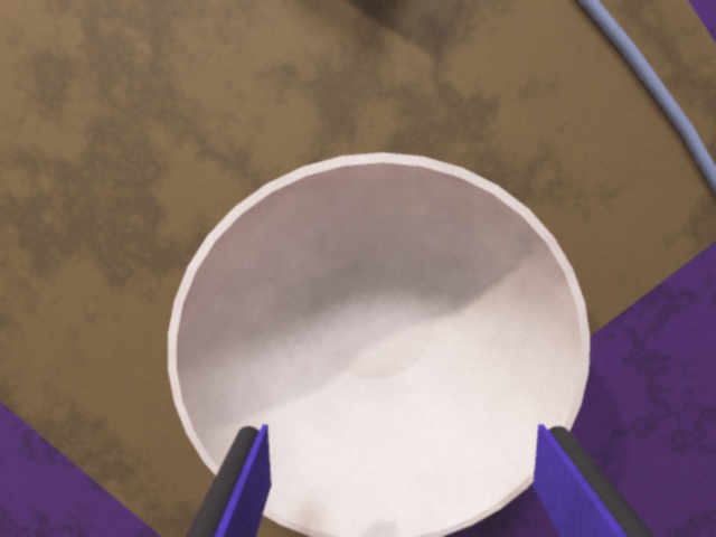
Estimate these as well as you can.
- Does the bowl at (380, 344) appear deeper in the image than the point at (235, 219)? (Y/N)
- Y
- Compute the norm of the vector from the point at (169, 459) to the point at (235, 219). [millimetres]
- 160 mm or so.
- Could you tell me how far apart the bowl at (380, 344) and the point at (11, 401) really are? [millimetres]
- I'd say 196 mm.
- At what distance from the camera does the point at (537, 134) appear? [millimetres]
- I'd estimate 191 mm.
